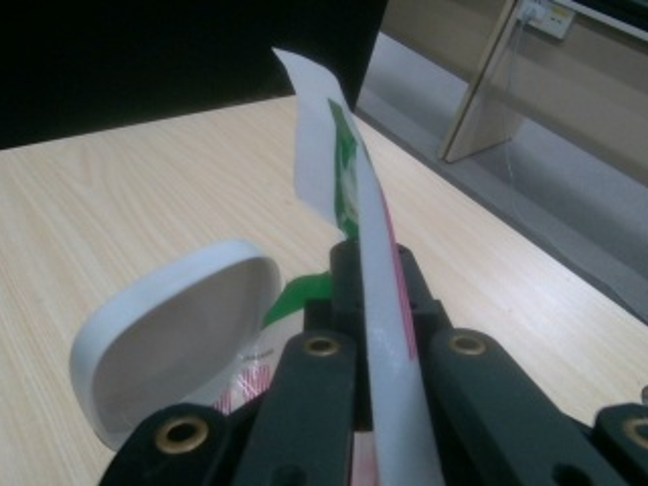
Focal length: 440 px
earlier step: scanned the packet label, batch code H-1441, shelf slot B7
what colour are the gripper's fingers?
black with brassy rings
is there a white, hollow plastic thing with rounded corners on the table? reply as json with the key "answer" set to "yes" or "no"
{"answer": "yes"}
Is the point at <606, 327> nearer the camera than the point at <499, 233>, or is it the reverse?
point at <606, 327>
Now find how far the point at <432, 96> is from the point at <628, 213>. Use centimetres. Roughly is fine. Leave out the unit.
105
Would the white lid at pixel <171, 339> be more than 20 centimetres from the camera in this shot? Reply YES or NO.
NO
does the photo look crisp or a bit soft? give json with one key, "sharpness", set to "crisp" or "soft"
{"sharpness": "soft"}
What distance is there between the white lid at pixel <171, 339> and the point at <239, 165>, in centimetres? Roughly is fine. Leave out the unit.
36
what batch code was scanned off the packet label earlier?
the batch code scanned was H-1441.
